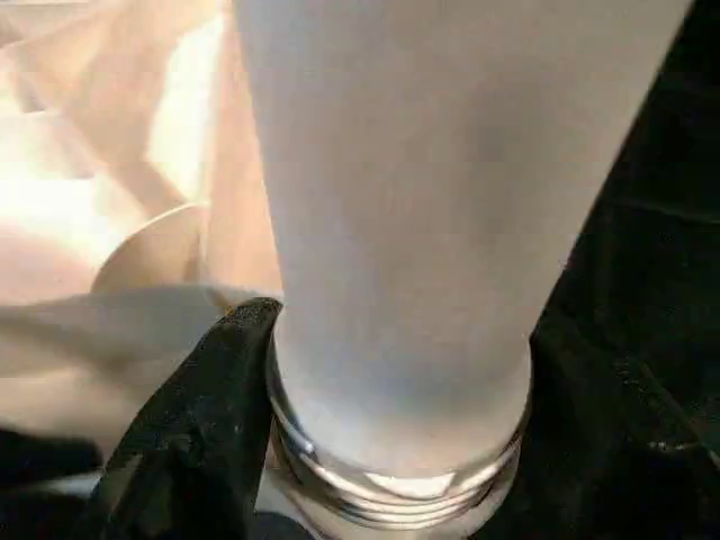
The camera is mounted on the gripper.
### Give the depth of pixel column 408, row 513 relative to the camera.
0.078 m

